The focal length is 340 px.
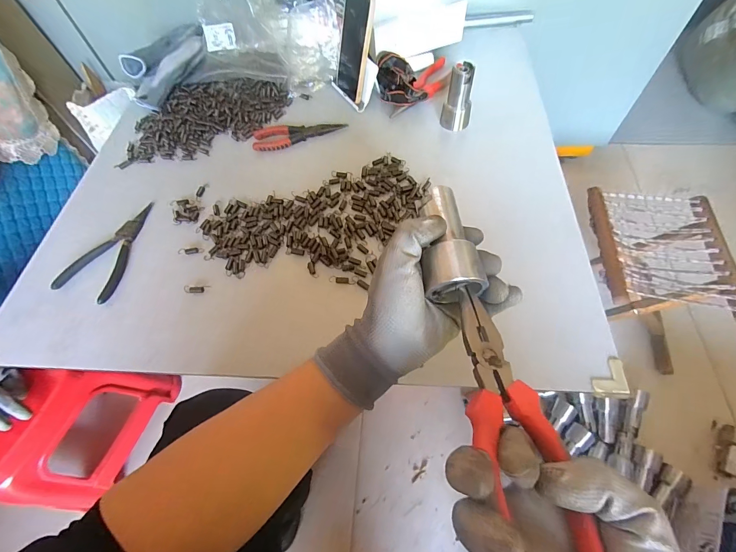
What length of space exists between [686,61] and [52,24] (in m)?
1.85

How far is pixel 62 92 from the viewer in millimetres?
784

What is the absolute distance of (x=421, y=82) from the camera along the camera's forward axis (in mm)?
631

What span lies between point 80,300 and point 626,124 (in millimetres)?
1788

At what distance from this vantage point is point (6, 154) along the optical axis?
2.286ft

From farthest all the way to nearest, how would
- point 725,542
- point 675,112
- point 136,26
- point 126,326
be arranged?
point 675,112, point 136,26, point 725,542, point 126,326

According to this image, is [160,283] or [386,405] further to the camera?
[386,405]

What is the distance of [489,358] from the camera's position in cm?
23.3

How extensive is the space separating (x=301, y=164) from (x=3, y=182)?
66.2 cm

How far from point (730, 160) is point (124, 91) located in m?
1.68

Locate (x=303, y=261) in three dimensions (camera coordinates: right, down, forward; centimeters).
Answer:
(-8.9, -2.1, 47.6)

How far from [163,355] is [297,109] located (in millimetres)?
473

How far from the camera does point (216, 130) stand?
605 millimetres

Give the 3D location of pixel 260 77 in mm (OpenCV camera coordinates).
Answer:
(-201, -372, 643)

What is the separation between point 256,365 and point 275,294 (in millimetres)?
95

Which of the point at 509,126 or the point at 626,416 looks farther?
the point at 626,416

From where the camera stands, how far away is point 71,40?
30.13 inches

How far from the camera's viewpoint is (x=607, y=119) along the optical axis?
0.92 m

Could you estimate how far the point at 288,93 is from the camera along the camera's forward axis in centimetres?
63.6

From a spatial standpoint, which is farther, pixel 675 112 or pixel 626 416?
pixel 675 112

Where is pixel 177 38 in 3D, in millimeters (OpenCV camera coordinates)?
(-383, -479, 690)

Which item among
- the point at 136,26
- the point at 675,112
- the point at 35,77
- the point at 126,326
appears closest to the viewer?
the point at 126,326

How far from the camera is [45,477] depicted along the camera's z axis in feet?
1.92
